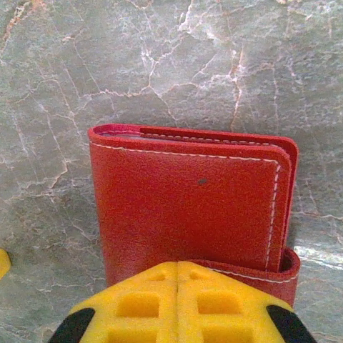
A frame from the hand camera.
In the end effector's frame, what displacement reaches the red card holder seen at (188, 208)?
0.003 m to the right / 0.020 m up / 0.010 m forward
